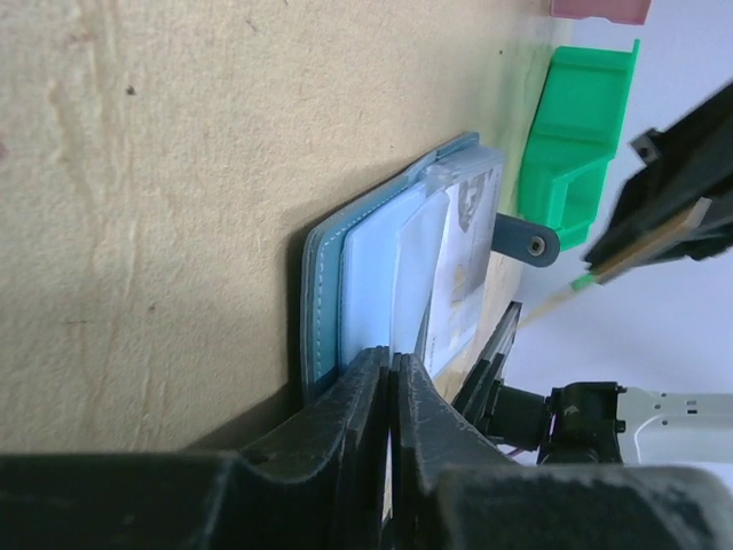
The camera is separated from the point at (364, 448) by 7.7 centimeters.
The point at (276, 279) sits 10.8 centimeters from the camera.
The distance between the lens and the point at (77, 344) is 6.8 centimeters.
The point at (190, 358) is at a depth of 8.9 centimeters.
